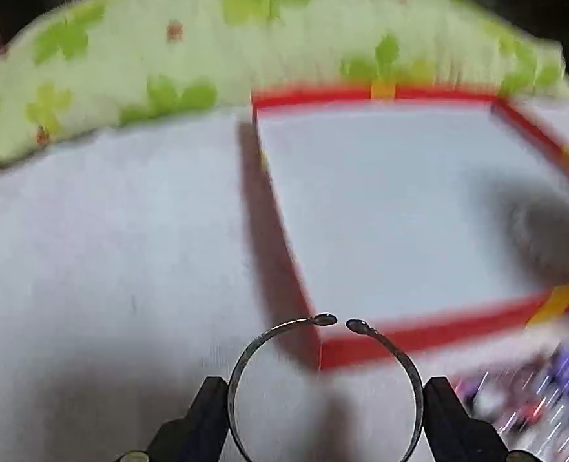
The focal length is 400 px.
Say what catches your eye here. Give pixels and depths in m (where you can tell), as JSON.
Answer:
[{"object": "box", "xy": [442, 244], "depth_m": 0.223}, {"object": "bedspread", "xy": [32, 325], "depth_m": 0.197}, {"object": "bangle", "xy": [323, 409]}]

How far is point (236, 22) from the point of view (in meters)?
0.369

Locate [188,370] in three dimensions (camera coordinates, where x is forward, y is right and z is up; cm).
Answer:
(17.5, -4.7, -6.5)

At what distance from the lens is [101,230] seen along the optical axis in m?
0.258

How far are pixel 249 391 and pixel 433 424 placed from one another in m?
0.093

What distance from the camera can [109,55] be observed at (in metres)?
0.353

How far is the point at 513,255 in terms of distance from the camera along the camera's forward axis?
215mm

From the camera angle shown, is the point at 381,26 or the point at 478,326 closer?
the point at 478,326

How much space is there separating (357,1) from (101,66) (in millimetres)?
279

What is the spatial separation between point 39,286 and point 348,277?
194mm

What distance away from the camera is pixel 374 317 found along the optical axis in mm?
185

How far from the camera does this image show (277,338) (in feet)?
0.614

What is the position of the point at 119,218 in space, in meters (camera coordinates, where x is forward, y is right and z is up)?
(0.266, -0.118, 0.012)

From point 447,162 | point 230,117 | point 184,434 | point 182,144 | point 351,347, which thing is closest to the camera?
point 184,434

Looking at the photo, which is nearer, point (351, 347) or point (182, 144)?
point (351, 347)

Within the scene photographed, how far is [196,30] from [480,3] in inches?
35.60

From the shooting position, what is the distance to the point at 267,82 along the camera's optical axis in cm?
38.7

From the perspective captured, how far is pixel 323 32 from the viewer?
379 millimetres
